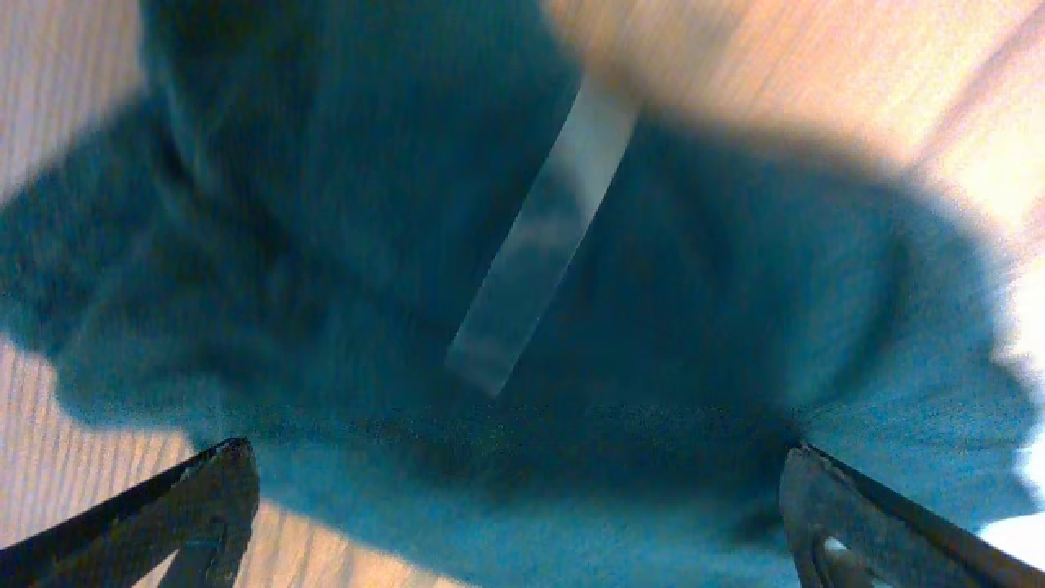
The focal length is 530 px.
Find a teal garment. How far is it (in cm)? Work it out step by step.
Position in the image: (252, 242)
Opposite edges: (105, 123), (1013, 515)
Size in the image = √((1013 - 105)² + (515 - 123)²) = 989 px
Real size ≈ 24.8 cm
Depth = focal length × real size / size in the image = 530 × 24.8 / 989 = 13.3 cm
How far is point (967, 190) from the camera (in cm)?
11.4
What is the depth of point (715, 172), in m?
0.12
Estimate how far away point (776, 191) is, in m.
0.12
